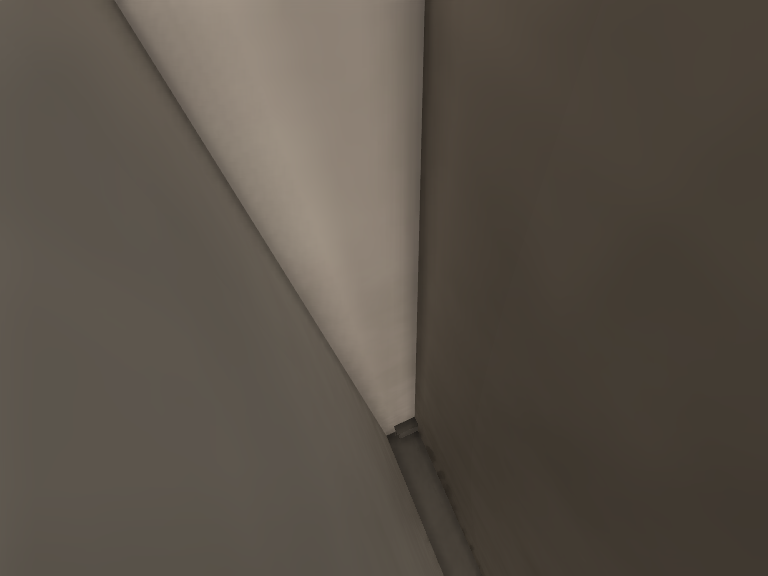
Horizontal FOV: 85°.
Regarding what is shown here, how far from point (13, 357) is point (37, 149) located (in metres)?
0.044

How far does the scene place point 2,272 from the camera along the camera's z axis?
0.055 meters

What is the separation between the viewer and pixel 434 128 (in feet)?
0.984

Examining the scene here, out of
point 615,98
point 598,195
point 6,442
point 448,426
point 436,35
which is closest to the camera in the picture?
point 6,442

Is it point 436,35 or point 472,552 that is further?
point 472,552

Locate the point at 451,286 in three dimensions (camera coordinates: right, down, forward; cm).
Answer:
(6.9, -0.2, 42.4)

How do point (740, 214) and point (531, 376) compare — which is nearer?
point (740, 214)

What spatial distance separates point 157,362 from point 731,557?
0.236m

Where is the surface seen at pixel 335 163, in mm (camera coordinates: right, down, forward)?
(-37, -95, 319)

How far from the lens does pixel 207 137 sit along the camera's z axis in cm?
25.6

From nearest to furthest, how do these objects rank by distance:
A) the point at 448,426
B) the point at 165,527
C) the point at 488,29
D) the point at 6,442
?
the point at 6,442
the point at 165,527
the point at 488,29
the point at 448,426

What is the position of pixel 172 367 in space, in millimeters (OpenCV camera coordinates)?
(-47, 17, 92)

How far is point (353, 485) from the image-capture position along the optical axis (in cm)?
28.4

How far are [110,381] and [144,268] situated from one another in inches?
1.51

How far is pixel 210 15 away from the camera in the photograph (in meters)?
0.201

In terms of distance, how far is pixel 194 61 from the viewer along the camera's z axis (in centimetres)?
21.5

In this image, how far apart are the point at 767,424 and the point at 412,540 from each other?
0.651 m

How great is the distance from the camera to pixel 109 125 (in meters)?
0.114

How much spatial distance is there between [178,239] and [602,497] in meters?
0.299

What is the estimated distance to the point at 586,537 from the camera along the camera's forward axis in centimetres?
33.9

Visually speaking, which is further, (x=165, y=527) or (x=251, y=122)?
(x=251, y=122)

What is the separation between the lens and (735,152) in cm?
11.0

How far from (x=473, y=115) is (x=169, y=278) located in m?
0.192
